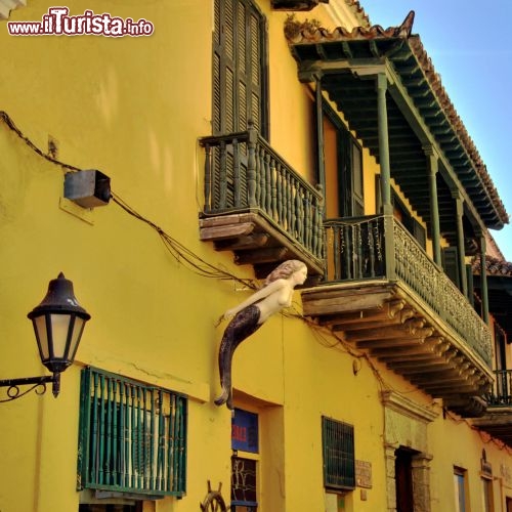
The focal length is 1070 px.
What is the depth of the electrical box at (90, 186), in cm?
701.6
